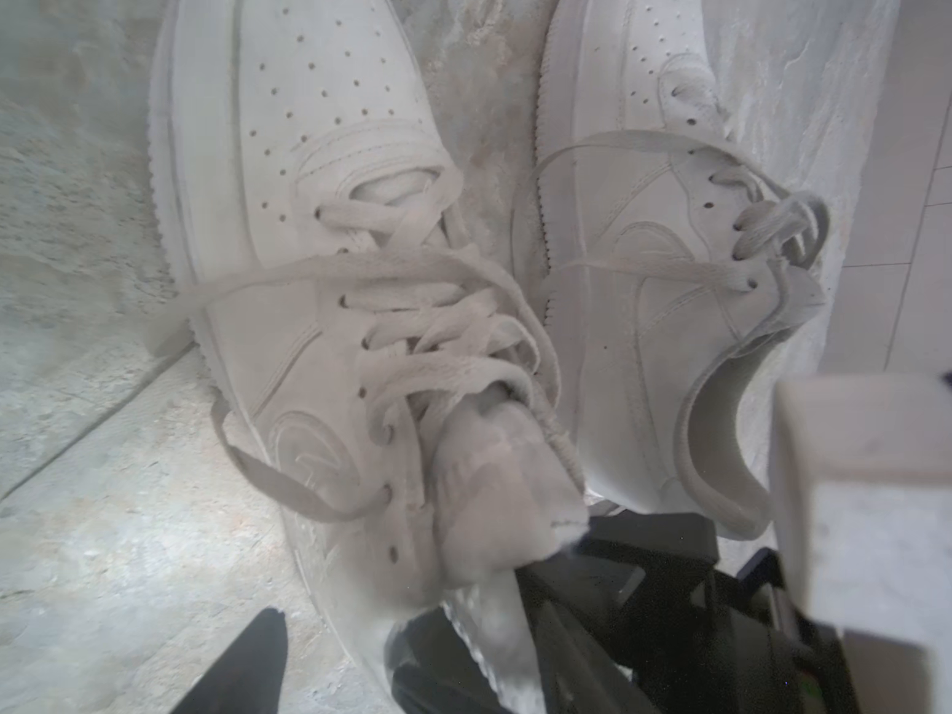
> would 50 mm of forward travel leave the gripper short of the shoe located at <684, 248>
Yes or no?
yes
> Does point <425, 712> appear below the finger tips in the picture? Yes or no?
yes
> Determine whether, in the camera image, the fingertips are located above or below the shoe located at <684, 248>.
below
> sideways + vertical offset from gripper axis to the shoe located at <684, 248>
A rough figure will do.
right: 114 mm and up: 58 mm
